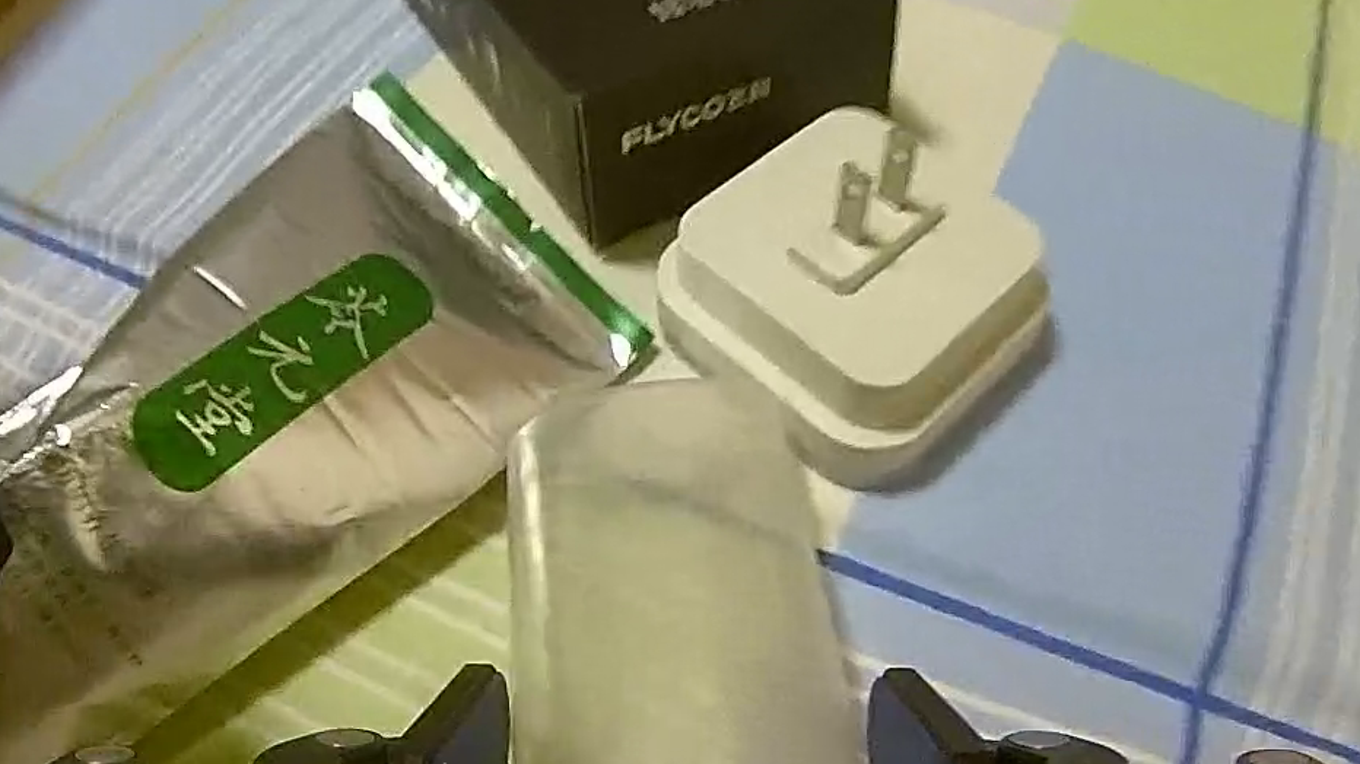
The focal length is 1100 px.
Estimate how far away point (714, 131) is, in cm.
22.0
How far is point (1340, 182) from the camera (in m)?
0.249
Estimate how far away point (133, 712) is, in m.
0.165
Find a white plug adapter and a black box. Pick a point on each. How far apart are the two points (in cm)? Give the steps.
White plug adapter: at (874, 306), depth ≈ 19.1 cm
Black box: at (647, 16), depth ≈ 20.9 cm
Difference across the image ≈ 7.4 cm
Depth difference = 20.9 - 19.1 = 1.8 cm
Straight-line distance = sqrt(difference across the image^2 + depth difference^2) = sqrt(7.4^2 + 1.8^2) = 7.6 cm
